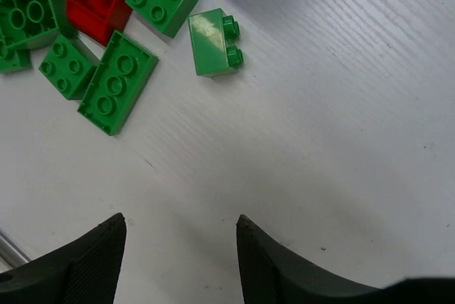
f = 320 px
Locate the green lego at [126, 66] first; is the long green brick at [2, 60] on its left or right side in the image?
Left.
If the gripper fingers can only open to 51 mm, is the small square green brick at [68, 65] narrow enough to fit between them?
Yes.
